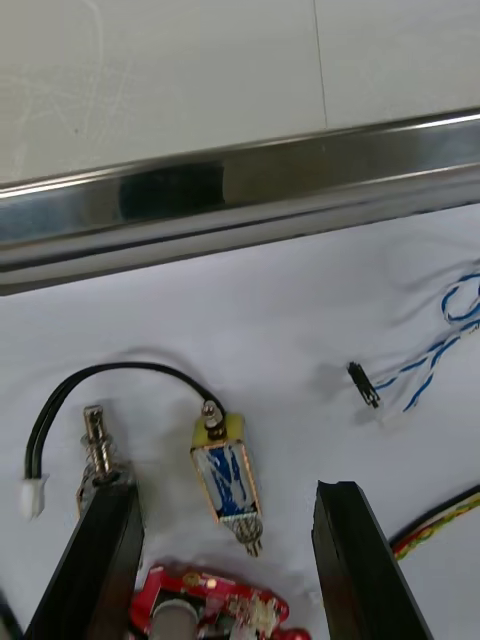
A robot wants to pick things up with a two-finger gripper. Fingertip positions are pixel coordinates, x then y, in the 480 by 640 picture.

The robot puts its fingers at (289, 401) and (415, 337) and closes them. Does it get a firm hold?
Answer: Yes

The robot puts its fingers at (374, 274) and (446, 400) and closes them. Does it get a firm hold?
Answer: No

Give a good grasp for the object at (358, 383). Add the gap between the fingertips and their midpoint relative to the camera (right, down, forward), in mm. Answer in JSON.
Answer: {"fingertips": [[323, 404], [392, 360]], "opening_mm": 27, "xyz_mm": [42, 24, 130]}

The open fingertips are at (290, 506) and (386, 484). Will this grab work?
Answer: No

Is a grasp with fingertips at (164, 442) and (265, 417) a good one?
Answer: Yes

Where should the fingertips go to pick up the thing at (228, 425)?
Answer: [[169, 492], [283, 461]]

